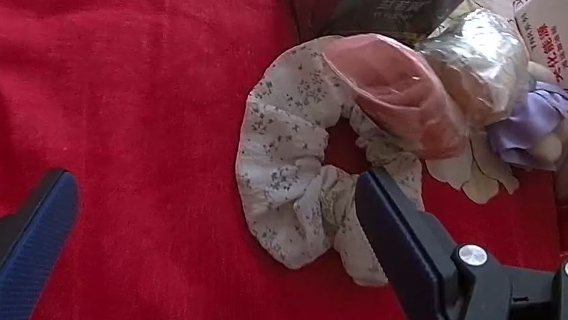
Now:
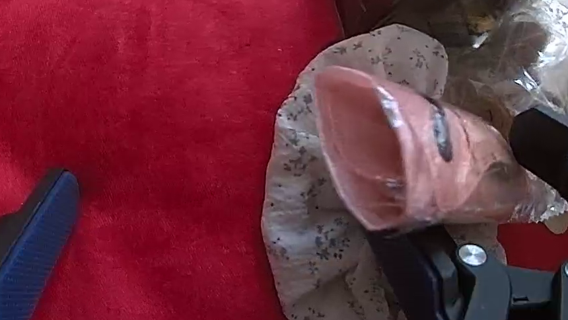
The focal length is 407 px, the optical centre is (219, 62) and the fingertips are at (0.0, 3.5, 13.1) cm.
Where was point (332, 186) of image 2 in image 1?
[287, 143]
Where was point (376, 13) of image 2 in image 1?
[318, 28]
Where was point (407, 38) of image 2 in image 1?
[336, 46]
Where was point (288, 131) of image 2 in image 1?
[253, 104]
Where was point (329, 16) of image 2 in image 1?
[289, 30]
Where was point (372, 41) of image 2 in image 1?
[312, 47]
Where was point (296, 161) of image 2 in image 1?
[259, 123]
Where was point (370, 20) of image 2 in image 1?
[315, 33]
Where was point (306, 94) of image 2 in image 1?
[268, 82]
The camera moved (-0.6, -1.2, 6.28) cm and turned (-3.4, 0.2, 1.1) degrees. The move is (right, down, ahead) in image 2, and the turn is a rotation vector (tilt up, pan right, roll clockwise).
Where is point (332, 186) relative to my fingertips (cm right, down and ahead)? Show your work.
Same point in image 1: (287, 143)
Lens distortion: too large to triangulate
Depth ≈ 10.7 cm
Right of the camera ≈ 3.1 cm
Down from the camera ≈ 3.5 cm
From the fingertips = (right, down, depth) - fingertips = (3.1, 3.5, 10.7) - (0.0, 3.5, 13.1) = (3.1, 0.0, -2.4) cm
Is that point where the fingertips would close? maybe
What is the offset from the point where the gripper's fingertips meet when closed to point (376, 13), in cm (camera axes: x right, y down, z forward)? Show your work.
Same point in image 1: (318, 28)
Lens distortion: too large to triangulate
Depth ≈ 13.0 cm
Right of the camera ≈ 5.3 cm
Down from the camera ≈ -1.6 cm
From the fingertips = (right, down, depth) - fingertips = (5.3, -1.6, 13.0) - (0.0, 3.5, 13.1) = (5.3, -5.1, -0.1) cm
Is that point where the fingertips would close? no
